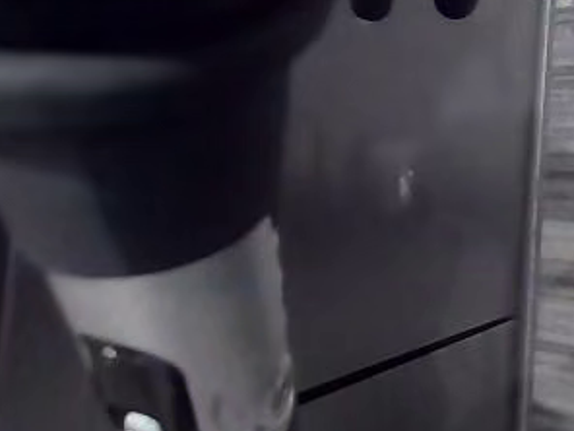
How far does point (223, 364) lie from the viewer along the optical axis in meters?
0.07

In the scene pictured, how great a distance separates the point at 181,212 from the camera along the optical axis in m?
0.06

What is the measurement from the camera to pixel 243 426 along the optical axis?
0.07 metres

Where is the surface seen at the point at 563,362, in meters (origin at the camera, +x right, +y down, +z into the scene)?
(0.289, 0.154, 0.594)

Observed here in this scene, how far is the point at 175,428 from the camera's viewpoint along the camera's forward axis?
2.72 inches

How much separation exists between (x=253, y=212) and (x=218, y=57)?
0.02 metres

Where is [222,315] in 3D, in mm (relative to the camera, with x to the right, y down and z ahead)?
(-6, 10, 63)

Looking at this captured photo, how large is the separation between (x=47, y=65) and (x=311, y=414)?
0.19 m

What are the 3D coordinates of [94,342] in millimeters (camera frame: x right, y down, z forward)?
(-19, 13, 64)

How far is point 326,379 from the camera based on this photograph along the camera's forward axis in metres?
0.22

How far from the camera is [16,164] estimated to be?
51 millimetres

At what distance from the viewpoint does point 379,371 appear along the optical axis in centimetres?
24.8

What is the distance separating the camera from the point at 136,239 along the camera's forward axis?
5.6cm

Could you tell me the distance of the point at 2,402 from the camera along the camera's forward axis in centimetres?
13.2

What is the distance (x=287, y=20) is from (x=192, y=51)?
1.0 cm
